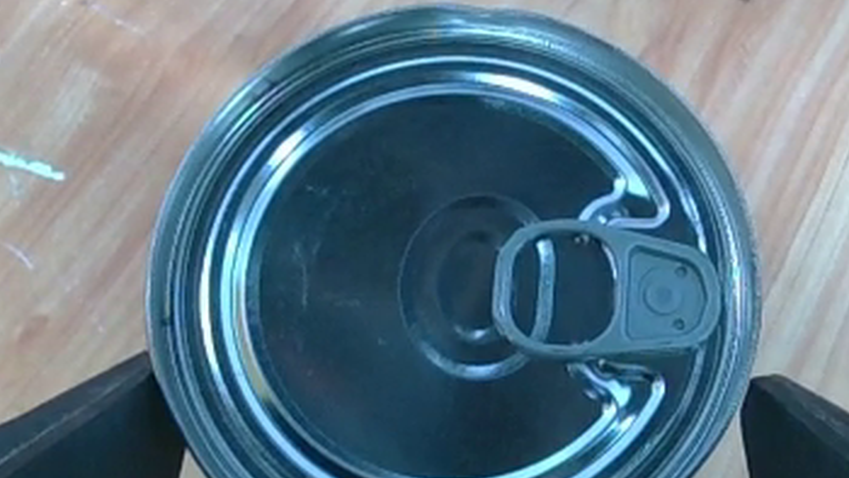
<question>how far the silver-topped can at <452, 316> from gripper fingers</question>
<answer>2.3 cm</answer>
